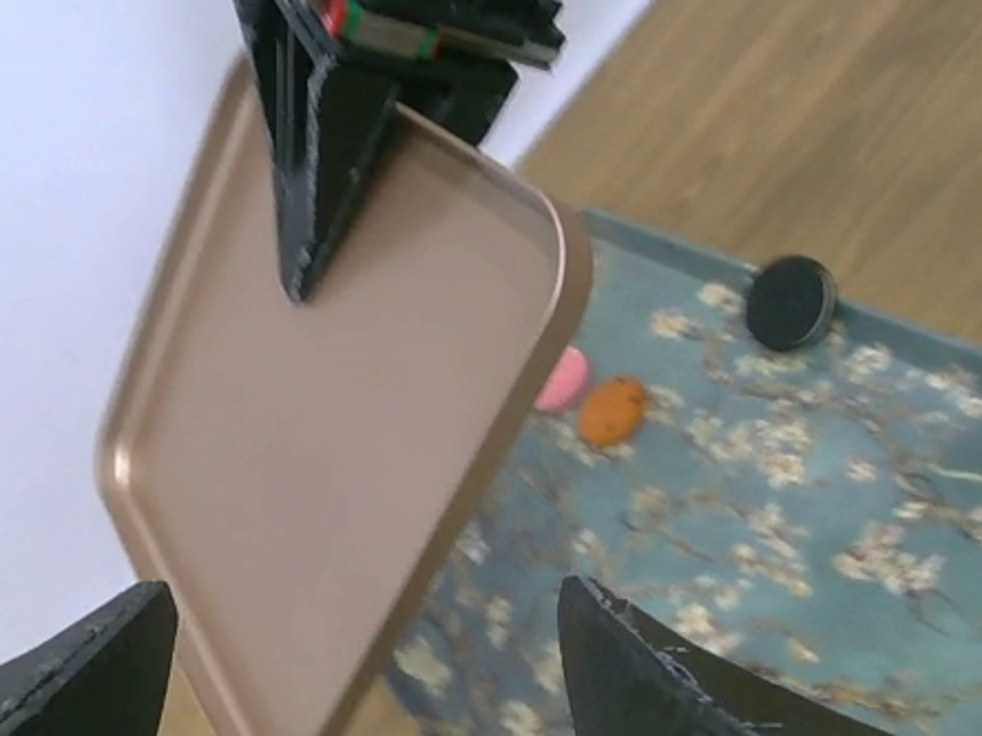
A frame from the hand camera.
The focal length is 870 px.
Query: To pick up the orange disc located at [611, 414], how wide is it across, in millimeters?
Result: 44 millimeters
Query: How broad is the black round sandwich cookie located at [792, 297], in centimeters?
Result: 4.4 centimeters
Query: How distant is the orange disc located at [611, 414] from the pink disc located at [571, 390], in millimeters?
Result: 39 millimeters
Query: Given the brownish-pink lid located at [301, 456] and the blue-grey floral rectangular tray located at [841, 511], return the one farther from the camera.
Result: the blue-grey floral rectangular tray
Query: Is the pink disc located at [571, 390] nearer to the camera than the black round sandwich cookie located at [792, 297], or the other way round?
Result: the black round sandwich cookie
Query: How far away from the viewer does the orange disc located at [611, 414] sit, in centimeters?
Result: 48.6 centimeters
